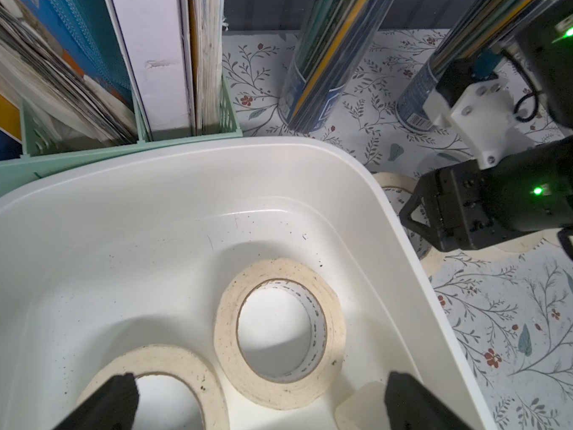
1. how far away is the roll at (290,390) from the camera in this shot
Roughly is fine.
0.23 metres
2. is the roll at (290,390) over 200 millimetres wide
nope
